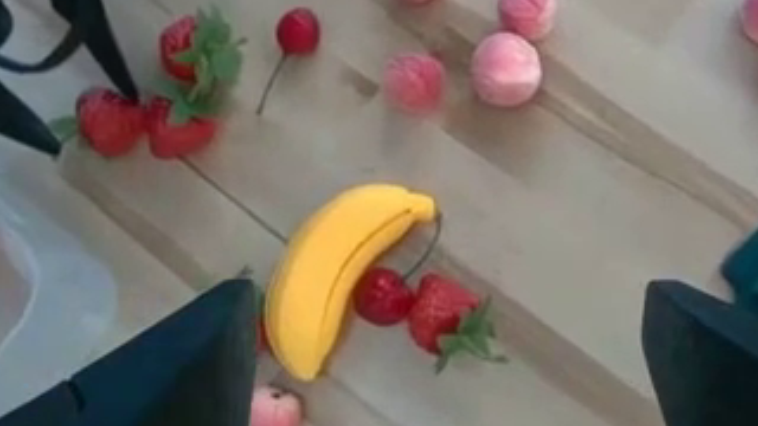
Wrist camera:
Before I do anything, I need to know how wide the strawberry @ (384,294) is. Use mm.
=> 24 millimetres, roughly.
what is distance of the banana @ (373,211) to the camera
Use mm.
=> Somewhere near 335 millimetres.
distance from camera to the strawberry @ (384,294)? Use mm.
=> It's about 333 millimetres away.
